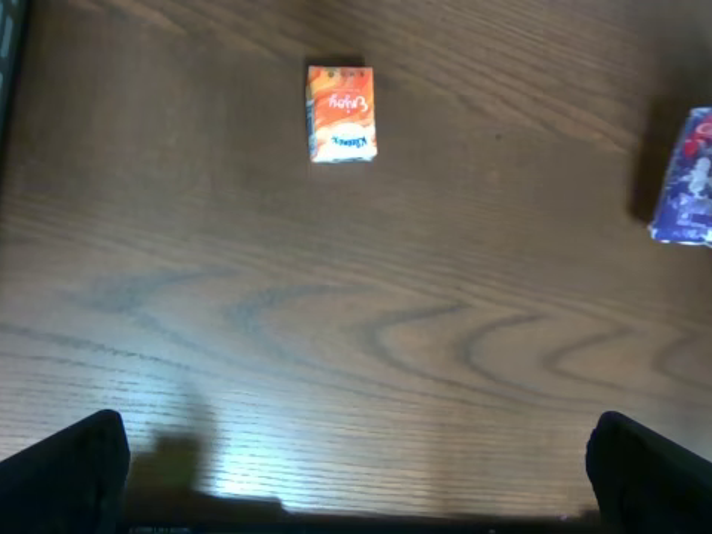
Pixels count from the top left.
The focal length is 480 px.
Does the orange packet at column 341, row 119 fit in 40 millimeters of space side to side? Nope.
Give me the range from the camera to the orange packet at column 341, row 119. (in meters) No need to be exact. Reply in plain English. The orange packet at column 341, row 119 sits 0.39 meters from the camera.
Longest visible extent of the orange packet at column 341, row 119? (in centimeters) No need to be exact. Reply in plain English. The overall length of the orange packet at column 341, row 119 works out to 8 centimeters.
